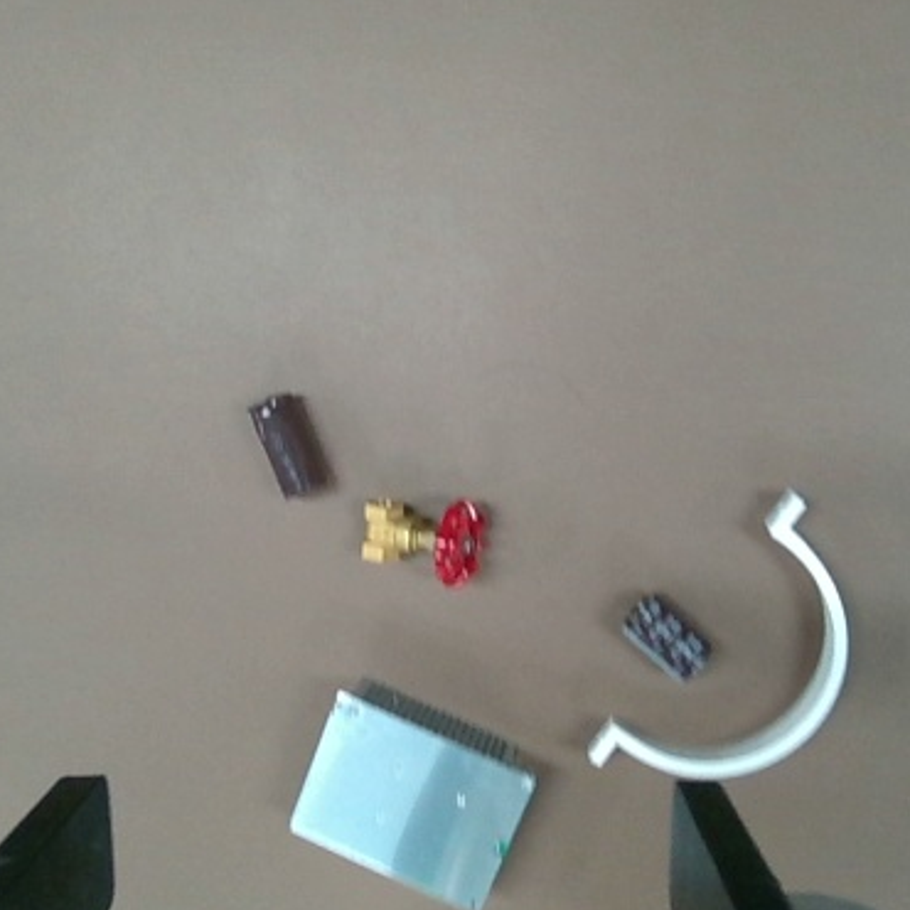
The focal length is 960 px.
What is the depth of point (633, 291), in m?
0.558
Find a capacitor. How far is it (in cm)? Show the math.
Location: (291, 443)
Edges: (272, 397), (311, 495)
Span in pixels = √((311 - 272)² + (495 - 397)²) = 105 px
Real span ≈ 6.4 cm
Distance from the camera = focal length · real span / span in pixels = 960 · 6.4 / 105 = 58.5 cm
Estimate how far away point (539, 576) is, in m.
0.588
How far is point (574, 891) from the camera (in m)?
0.609
